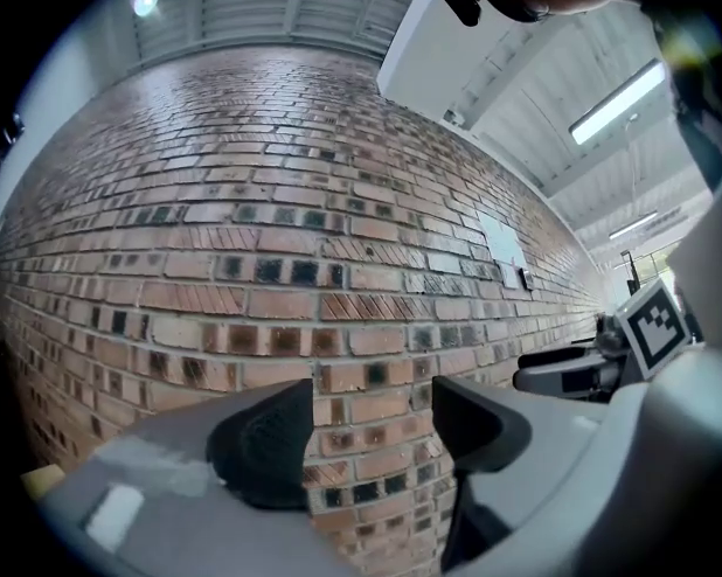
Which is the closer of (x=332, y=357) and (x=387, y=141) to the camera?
(x=332, y=357)

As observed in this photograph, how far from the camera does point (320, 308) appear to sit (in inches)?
12.06

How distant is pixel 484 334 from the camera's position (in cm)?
39.6

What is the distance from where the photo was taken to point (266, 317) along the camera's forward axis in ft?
0.91

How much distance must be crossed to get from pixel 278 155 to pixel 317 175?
0.428ft

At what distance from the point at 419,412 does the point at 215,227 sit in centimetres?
54.9

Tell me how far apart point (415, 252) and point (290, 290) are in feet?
0.94

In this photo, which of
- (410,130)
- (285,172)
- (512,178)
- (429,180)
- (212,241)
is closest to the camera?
(212,241)

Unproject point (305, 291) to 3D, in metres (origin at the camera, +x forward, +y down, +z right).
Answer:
(0.308, 0.005, -0.099)

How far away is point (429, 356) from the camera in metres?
0.34

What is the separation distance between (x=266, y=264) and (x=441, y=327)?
1.239ft

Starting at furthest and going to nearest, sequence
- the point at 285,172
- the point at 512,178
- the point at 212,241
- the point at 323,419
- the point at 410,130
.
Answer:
the point at 512,178
the point at 410,130
the point at 285,172
the point at 212,241
the point at 323,419

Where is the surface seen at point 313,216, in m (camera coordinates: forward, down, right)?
(0.358, -0.153, -0.102)

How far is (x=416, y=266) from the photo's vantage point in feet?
1.29

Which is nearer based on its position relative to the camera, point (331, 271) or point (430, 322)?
point (331, 271)

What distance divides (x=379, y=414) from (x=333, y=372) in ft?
0.38

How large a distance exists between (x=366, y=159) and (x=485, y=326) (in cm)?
59.2

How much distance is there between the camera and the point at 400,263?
15.04 inches

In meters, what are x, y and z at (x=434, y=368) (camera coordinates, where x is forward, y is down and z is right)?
(0.330, 0.167, 0.150)

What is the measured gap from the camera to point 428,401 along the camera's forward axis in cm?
30.5

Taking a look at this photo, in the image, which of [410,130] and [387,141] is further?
[410,130]

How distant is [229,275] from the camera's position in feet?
0.91

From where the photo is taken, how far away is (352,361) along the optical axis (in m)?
0.29
